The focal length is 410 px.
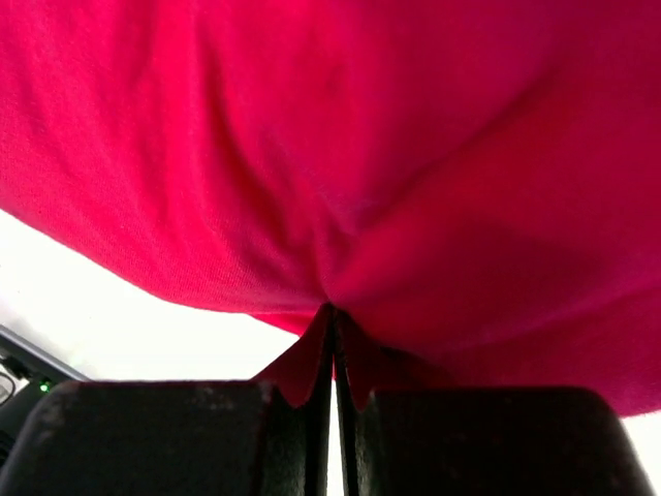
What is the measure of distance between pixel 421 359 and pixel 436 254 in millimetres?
41

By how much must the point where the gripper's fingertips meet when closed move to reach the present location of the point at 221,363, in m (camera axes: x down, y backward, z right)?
(0.046, -0.090, -0.068)

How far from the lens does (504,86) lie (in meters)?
0.08

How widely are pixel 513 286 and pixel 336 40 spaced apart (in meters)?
0.07

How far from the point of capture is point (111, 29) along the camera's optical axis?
116 millimetres

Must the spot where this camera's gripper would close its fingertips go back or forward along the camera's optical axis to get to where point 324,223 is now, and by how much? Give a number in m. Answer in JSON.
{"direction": "back", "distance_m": 0.025}

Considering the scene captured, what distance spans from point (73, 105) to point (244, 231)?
0.07 m

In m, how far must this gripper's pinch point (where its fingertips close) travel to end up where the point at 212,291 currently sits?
0.05

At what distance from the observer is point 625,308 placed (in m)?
0.10

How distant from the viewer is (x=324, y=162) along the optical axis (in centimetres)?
11.1

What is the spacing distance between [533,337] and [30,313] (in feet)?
1.37

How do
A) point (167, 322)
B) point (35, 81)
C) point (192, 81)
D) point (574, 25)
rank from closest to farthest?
1. point (574, 25)
2. point (192, 81)
3. point (35, 81)
4. point (167, 322)

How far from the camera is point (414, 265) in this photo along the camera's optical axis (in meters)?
0.11

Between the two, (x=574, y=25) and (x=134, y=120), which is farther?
(x=134, y=120)

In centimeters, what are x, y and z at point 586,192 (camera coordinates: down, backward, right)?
(-1.3, -8.7, 5.3)

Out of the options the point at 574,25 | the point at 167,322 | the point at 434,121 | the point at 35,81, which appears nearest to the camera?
the point at 574,25

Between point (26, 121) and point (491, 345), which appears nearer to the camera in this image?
point (491, 345)

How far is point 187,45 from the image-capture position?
0.11m

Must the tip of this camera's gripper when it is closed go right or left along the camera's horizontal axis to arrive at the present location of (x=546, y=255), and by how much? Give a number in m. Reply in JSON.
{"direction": "right", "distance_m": 0.051}

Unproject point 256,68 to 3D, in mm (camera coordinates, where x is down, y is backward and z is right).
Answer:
(-48, -105, -21)

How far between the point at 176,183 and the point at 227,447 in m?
0.12

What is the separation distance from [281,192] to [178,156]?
0.04 m

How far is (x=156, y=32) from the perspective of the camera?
0.368ft

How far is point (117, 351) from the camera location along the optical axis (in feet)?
1.04

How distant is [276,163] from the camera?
0.397 feet

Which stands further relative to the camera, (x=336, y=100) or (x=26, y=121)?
(x=26, y=121)

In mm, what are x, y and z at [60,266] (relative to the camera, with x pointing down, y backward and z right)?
(7, -259, -180)
